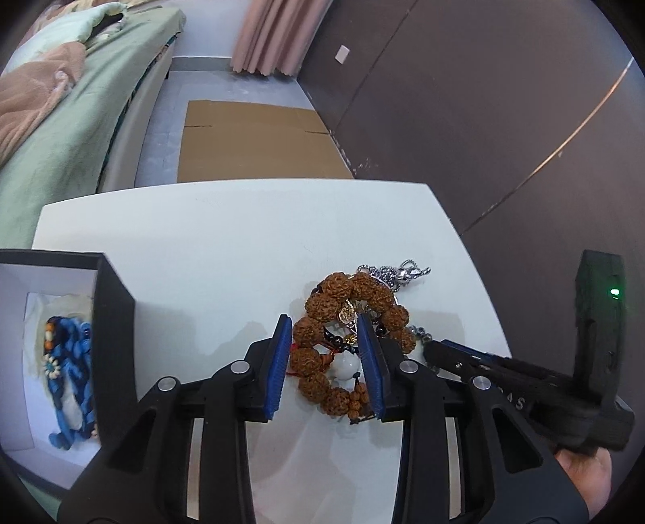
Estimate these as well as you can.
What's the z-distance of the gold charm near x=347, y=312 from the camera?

154 mm

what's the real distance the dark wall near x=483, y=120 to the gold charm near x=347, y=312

680 mm

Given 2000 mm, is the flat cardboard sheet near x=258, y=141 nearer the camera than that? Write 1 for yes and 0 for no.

1

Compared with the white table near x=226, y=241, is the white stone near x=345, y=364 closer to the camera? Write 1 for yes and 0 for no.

1

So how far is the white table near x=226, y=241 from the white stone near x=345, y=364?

115 mm

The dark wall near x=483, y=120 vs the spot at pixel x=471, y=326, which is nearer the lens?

the spot at pixel x=471, y=326

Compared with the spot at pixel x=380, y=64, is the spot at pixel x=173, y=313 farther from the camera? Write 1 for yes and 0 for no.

0

